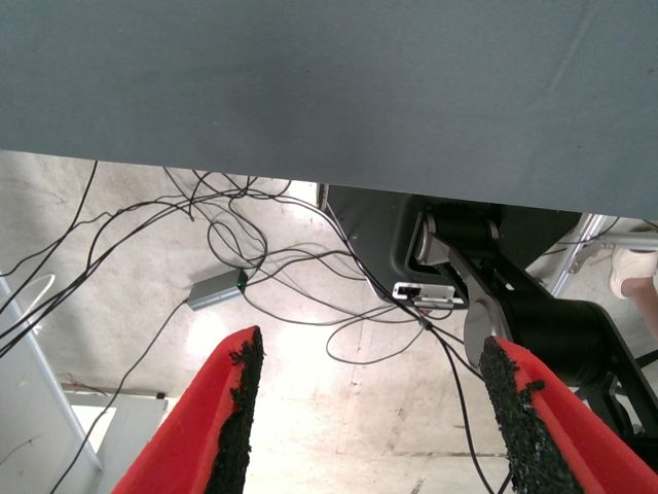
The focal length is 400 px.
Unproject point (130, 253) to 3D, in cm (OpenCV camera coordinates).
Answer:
(-71.7, 0.9, 138.5)

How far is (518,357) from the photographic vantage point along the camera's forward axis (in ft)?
0.27

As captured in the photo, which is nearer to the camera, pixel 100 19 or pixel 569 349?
pixel 100 19

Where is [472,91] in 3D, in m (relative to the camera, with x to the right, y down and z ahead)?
(0.071, -0.084, 0.208)

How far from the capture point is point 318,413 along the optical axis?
2.03m

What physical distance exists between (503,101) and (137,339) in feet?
5.83

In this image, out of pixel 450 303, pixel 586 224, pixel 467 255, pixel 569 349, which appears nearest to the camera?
pixel 569 349

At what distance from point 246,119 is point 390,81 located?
78 millimetres

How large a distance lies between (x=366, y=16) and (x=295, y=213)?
3.647 ft

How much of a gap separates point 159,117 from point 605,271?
1648 millimetres

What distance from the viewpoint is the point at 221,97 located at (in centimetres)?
20.7

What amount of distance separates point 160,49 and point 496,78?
16.8 cm

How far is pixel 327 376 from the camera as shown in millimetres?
1834

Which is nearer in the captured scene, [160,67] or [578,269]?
[160,67]

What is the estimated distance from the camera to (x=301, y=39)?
19.2cm

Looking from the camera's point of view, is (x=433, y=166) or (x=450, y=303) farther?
(x=450, y=303)

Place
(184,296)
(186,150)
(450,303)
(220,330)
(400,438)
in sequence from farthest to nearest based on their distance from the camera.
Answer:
(400,438), (220,330), (184,296), (450,303), (186,150)

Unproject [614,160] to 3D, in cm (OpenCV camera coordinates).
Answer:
(16.4, -5.4, 23.3)

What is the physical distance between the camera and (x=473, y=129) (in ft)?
0.72

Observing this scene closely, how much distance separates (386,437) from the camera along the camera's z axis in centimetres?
218.4

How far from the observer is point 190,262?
1.41 m

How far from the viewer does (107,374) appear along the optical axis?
1806 mm

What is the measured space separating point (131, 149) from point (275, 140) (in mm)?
81
